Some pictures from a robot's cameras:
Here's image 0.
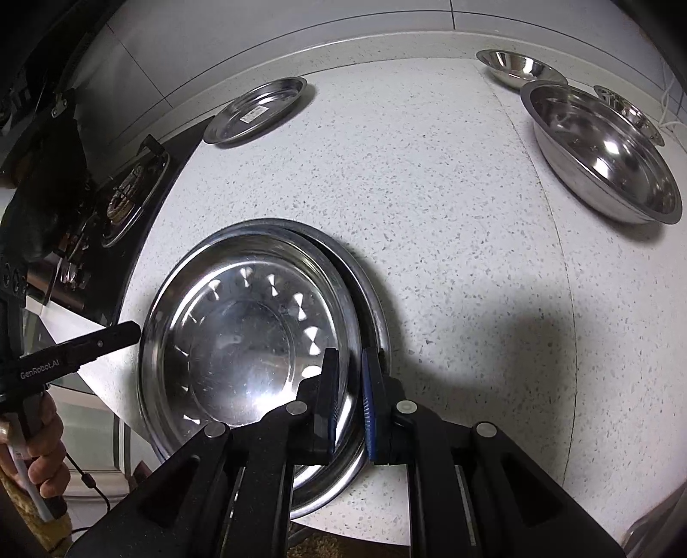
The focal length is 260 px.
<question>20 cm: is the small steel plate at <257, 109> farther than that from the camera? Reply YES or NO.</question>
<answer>YES</answer>
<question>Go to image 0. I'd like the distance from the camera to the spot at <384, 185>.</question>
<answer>19.5 cm</answer>
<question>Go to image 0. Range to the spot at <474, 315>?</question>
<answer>14.2 cm</answer>
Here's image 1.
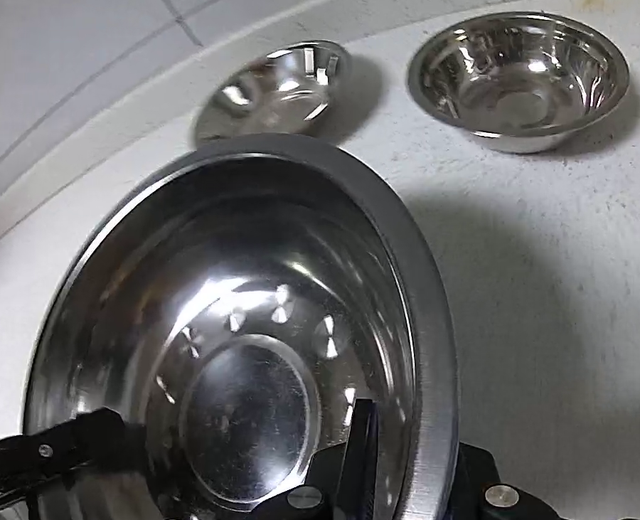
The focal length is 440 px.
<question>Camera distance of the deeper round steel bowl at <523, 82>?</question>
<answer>24.4 cm</answer>
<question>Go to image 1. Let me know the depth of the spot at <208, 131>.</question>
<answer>32.6 cm</answer>
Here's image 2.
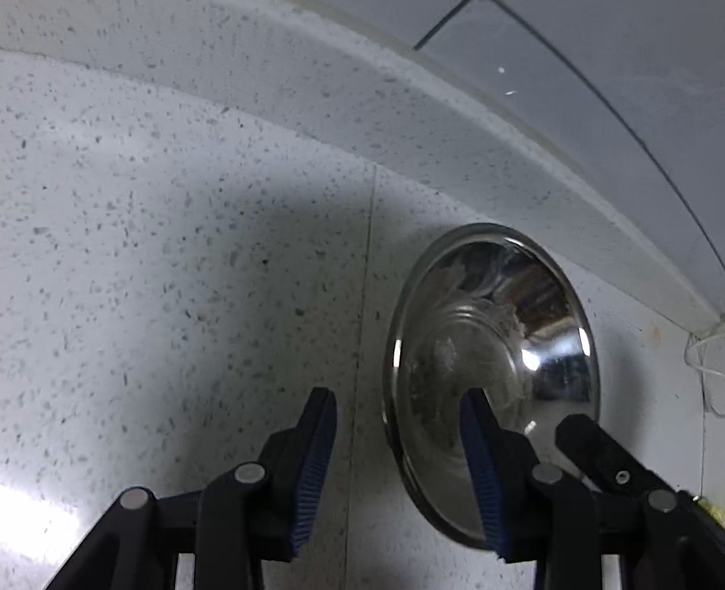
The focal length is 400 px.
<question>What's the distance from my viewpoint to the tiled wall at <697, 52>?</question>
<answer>8.0 cm</answer>
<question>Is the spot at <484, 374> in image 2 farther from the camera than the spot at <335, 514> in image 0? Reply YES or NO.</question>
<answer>YES</answer>
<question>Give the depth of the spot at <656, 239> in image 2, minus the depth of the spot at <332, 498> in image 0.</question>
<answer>9.2 cm</answer>
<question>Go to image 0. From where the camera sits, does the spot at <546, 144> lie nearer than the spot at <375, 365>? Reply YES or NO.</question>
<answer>NO</answer>
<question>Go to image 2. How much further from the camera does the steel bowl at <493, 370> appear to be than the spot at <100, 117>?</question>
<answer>6.5 cm</answer>
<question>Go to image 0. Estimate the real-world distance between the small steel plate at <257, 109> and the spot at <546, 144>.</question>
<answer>38.7 cm</answer>
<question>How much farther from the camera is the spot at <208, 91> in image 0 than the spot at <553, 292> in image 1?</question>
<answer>17.9 cm</answer>
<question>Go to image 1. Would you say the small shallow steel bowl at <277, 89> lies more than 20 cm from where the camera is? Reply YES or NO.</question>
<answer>YES</answer>
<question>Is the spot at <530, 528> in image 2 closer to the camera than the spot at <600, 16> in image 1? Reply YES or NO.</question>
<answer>YES</answer>
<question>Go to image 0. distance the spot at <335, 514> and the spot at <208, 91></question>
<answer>64.6 cm</answer>
